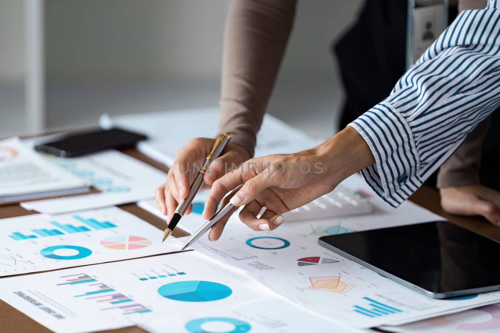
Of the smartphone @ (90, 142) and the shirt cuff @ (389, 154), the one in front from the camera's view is the shirt cuff.
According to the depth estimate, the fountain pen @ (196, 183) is 963 mm from the camera.
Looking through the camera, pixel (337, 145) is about 913 mm away.
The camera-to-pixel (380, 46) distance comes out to 1576 mm.
